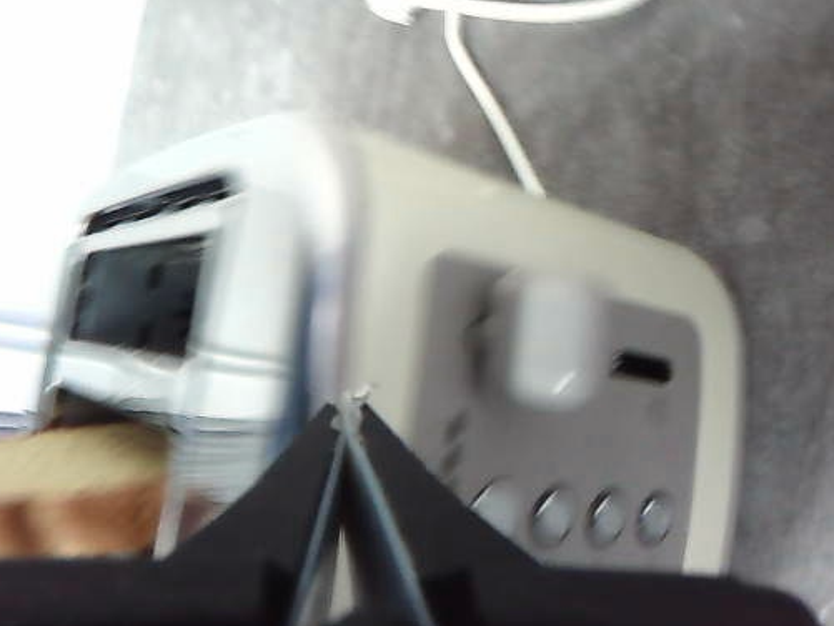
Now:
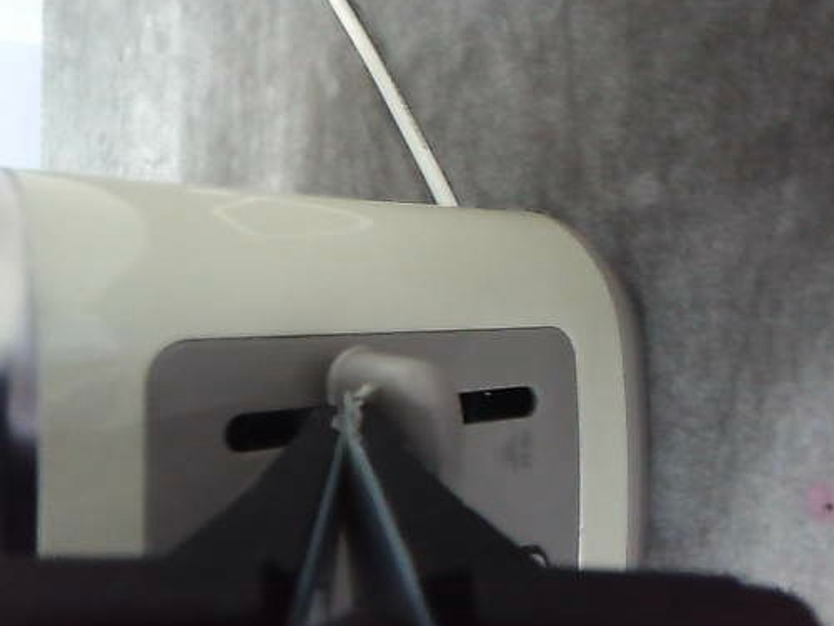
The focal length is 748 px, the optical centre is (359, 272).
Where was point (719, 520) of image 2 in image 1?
[804, 510]
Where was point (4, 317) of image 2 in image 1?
[329, 212]
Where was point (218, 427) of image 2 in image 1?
[458, 328]
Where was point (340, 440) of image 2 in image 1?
on the gripper
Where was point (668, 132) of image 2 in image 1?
[779, 183]
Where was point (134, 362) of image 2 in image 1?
[410, 263]
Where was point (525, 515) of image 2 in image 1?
[653, 467]
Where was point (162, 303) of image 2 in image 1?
[427, 227]
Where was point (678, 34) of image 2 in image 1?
[793, 106]
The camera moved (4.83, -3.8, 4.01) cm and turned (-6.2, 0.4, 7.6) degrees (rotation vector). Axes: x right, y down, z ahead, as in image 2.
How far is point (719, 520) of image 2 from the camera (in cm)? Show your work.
In image 1: (804, 510)
Lens distortion: small
Without the rotation = (804, 510) rotated by (6.2, -0.4, -7.6) degrees = (808, 365)
Shift in y = 365 - 520 = -155 px
Pixels from centre = 365 - 272 = 93 px
Depth = (focal length * move down - pixels from centre * move ahead) / shift = (748 * (-3.8) - 93 * 4.01) / (-155) = (-2842.4 - 372.93) / (-155) = -3215.33 / (-155) = 20.7 cm
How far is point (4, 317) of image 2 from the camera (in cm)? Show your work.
In image 1: (329, 212)
Lens distortion: small
Without the rotation = (329, 212) rotated by (6.2, -0.4, -7.6) degrees = (310, 135)
Shift in x = 310 - 4 = 306 px
Pixels from centre = 310 - 359 = -49 px
Depth = (focal length * move right - pixels from centre * move ahead) / shift = (748 * 4.83 - (-49) * 4.01) / 306 = (3612.84 - (-196.49)) / 306 = 3809.33 / 306 = 12.4 cm
